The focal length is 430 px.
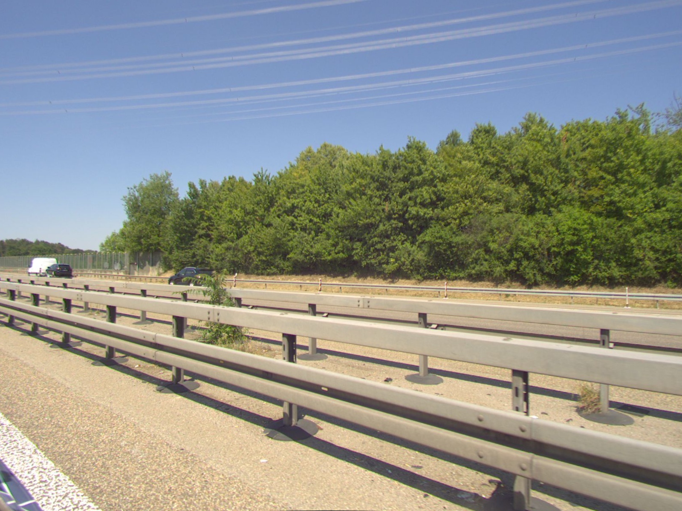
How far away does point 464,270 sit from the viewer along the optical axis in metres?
33.5

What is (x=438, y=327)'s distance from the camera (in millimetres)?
11365

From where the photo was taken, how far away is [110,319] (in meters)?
11.6

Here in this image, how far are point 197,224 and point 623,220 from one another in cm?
4241

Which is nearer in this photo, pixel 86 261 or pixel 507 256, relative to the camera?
pixel 507 256

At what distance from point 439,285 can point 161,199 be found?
40804 mm

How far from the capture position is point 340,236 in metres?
39.1

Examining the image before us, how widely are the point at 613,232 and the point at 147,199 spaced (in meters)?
54.2

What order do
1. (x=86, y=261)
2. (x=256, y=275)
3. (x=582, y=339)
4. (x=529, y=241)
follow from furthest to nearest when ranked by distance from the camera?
(x=86, y=261), (x=256, y=275), (x=529, y=241), (x=582, y=339)

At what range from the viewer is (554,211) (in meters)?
31.7

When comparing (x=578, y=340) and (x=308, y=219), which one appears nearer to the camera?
(x=578, y=340)

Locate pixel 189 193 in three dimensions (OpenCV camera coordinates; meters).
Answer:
(-18.15, -7.23, 50.18)

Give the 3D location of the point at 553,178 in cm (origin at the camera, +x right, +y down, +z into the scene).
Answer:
(1547, -543, 3133)

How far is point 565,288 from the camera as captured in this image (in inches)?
1156

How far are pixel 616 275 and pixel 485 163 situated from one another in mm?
14858

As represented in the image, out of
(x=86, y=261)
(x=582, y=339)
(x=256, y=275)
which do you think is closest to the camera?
(x=582, y=339)

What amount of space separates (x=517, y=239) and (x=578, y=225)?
154 inches

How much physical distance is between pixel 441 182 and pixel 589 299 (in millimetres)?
15105

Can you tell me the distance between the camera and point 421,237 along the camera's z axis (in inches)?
1382

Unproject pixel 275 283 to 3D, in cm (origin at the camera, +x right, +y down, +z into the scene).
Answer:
(-573, 240, 3711)

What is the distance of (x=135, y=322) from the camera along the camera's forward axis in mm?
10934

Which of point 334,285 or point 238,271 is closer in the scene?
point 334,285

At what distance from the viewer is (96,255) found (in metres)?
63.1
